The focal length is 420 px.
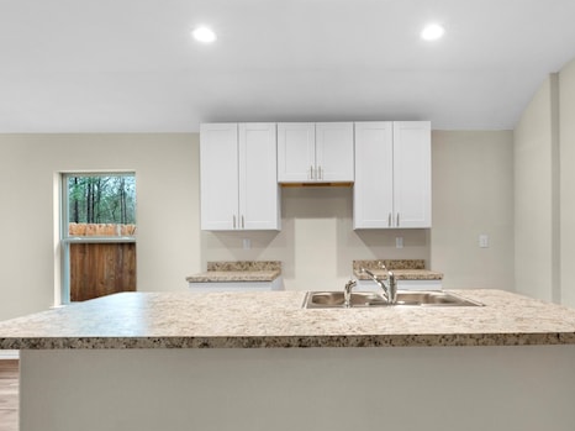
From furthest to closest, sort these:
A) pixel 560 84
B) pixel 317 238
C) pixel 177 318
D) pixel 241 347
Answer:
pixel 317 238, pixel 560 84, pixel 177 318, pixel 241 347

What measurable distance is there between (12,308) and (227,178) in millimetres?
2753

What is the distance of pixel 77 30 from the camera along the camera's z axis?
3.22 m

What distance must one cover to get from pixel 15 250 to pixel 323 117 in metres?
3.48

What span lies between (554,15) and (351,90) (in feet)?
5.35

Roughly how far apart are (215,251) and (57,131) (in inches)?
80.0

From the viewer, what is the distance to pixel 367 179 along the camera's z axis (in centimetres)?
391

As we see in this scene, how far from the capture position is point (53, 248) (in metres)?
4.67

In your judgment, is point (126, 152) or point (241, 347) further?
point (126, 152)

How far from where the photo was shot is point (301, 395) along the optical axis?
145cm

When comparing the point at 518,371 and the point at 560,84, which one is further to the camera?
the point at 560,84

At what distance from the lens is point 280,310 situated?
5.68 ft

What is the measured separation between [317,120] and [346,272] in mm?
1560

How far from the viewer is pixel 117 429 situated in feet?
4.87

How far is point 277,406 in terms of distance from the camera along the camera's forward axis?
4.77ft

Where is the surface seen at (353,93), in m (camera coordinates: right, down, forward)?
(0.61, -1.10, 3.87)

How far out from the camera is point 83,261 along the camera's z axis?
475cm

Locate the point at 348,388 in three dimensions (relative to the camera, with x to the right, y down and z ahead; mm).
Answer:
(215, 605, 1440)

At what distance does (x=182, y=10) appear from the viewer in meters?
2.95

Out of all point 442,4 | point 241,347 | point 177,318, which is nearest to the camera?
point 241,347

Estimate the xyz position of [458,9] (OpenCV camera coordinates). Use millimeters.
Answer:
(1137, -1361, 2799)

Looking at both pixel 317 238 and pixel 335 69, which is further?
pixel 317 238

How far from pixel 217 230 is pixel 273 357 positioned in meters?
2.77
